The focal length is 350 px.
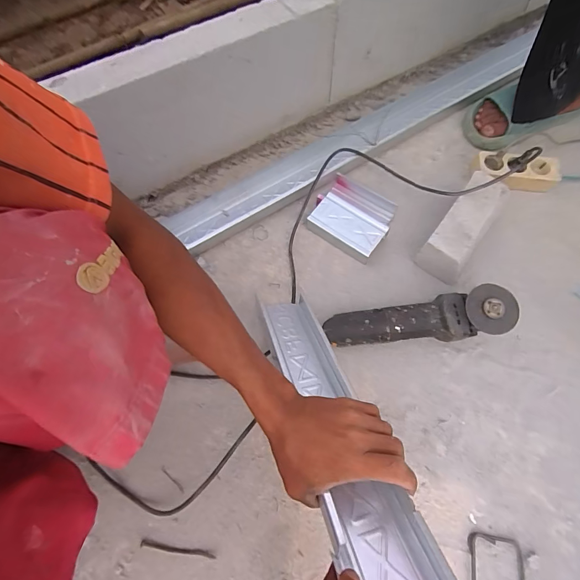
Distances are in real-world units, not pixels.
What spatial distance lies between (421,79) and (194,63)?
0.573 meters

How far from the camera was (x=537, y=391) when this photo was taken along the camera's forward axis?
534mm

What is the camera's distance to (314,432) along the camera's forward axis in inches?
12.69

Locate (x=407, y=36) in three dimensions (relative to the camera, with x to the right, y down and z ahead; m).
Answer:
(0.262, -0.564, 0.754)

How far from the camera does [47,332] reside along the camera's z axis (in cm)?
16.3

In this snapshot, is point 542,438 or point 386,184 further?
point 386,184

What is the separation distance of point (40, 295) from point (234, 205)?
1.755 feet

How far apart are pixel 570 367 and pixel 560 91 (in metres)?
0.486

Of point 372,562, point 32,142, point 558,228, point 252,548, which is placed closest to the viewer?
point 32,142

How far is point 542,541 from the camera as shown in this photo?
0.455m

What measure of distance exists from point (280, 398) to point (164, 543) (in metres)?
0.302

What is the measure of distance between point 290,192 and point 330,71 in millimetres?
258

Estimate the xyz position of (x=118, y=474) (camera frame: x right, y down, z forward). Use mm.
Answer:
(-241, 258, 495)

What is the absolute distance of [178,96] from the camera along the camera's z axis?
0.547 m

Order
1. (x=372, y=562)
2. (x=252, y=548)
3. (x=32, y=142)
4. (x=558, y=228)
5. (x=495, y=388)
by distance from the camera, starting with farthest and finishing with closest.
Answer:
(x=558, y=228), (x=495, y=388), (x=252, y=548), (x=372, y=562), (x=32, y=142)

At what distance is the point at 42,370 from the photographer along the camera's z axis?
156 mm

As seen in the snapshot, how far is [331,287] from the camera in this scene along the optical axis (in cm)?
60.5

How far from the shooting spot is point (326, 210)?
0.635 meters

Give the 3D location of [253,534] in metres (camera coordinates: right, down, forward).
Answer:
(-0.048, 0.325, 0.466)

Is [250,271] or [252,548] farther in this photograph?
[250,271]

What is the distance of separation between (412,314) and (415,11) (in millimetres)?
649

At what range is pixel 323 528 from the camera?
1.535 feet
